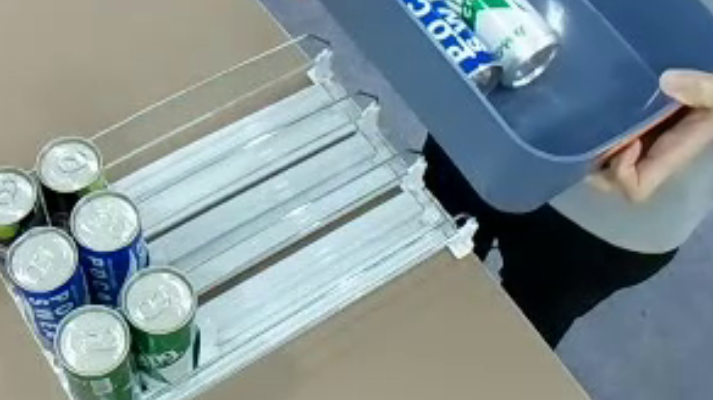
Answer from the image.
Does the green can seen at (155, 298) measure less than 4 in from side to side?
yes

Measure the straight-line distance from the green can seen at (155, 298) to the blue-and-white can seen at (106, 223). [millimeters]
70 mm

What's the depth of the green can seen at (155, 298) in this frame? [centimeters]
60.5 cm

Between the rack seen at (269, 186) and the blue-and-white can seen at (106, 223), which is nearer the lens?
the blue-and-white can

